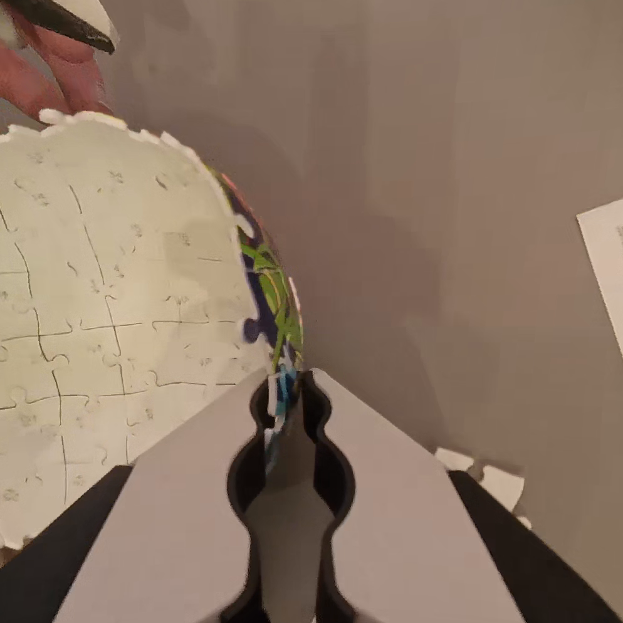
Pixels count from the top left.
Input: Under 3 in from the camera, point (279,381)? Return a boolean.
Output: False
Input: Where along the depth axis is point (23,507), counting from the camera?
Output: Roughly 141 mm.
